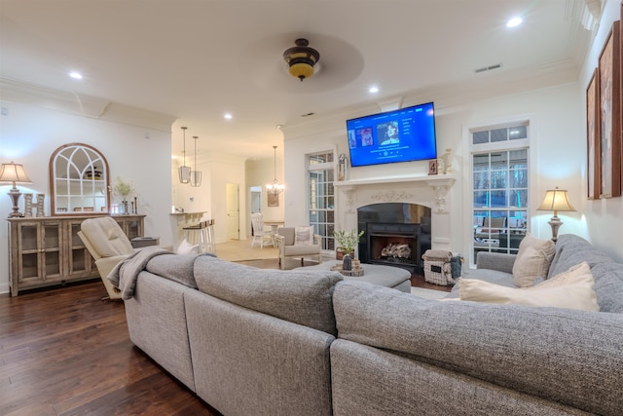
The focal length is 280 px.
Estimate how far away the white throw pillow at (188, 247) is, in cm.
257.0
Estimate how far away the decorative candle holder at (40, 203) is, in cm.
403.5
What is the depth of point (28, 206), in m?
3.879
